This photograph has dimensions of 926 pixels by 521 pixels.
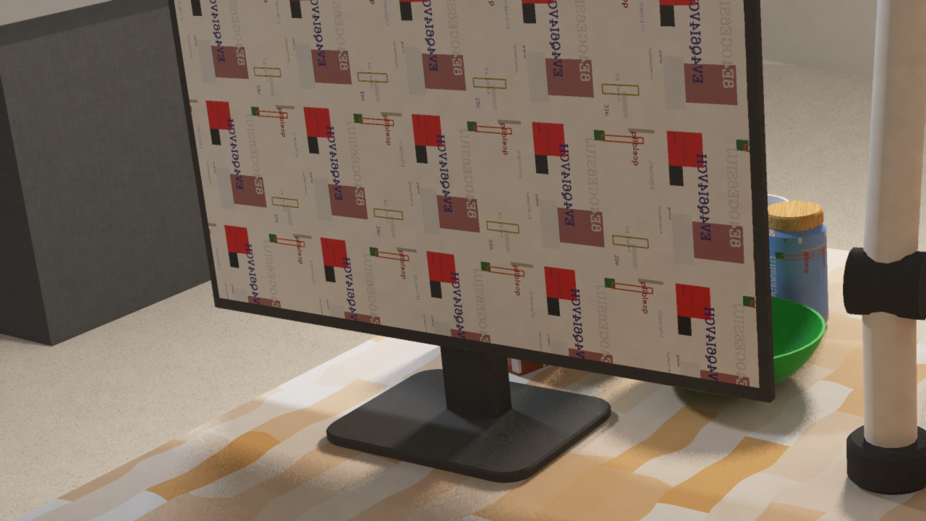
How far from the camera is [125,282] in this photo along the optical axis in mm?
4226

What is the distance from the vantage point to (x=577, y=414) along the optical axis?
1.390m

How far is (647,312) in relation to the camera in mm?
1254

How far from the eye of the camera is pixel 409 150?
1349mm

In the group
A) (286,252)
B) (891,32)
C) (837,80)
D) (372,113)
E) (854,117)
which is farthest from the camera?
(837,80)

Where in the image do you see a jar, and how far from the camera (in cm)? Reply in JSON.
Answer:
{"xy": [799, 254], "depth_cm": 151.9}

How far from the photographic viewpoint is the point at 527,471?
129.7 cm

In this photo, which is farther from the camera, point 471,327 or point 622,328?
point 471,327

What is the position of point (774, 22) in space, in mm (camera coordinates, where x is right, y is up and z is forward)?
(1298, 990, 6531)

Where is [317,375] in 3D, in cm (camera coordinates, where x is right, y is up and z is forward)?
(-14.5, -11.5, 156.8)

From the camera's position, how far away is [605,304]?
4.187 feet

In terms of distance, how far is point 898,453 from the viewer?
1202 mm

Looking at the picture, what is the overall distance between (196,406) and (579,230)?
2.446 m

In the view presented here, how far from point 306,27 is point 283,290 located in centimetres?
26.4

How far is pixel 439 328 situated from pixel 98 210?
289.7 centimetres

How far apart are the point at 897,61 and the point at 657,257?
23.4 centimetres

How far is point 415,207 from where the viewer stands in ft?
4.477

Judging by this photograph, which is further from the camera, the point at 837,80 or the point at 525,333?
the point at 837,80
